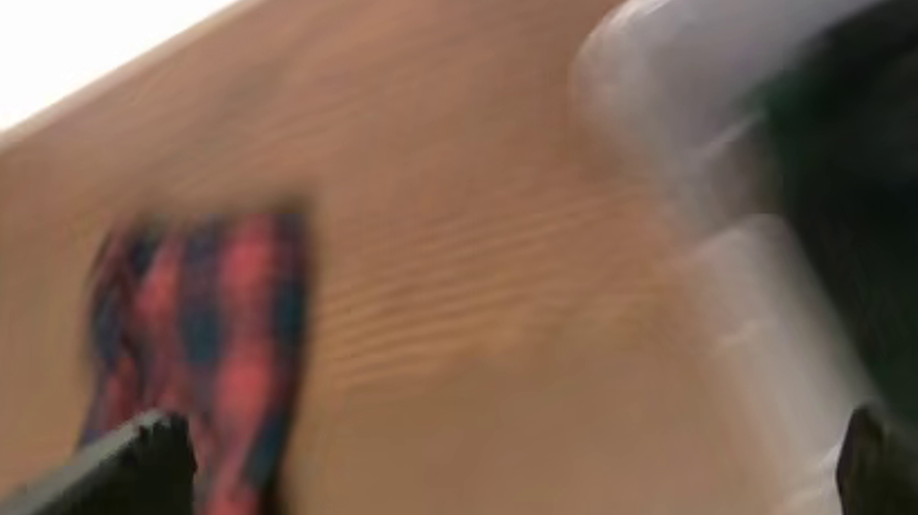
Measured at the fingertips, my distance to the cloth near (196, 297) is 419 mm.
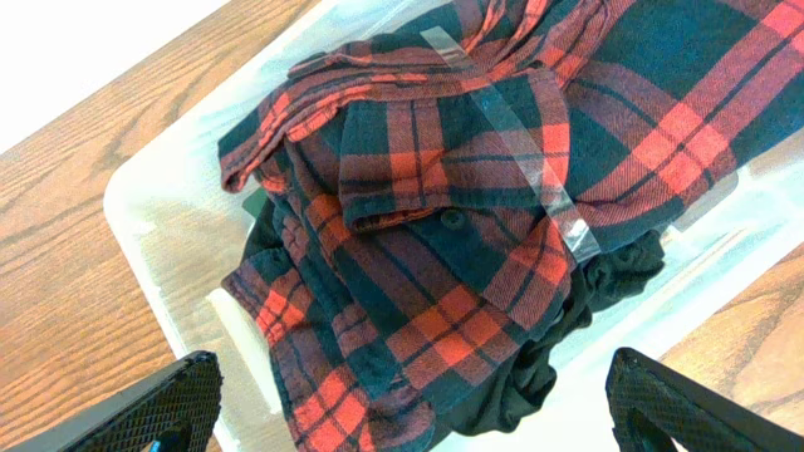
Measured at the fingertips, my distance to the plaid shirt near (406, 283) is 87 mm.
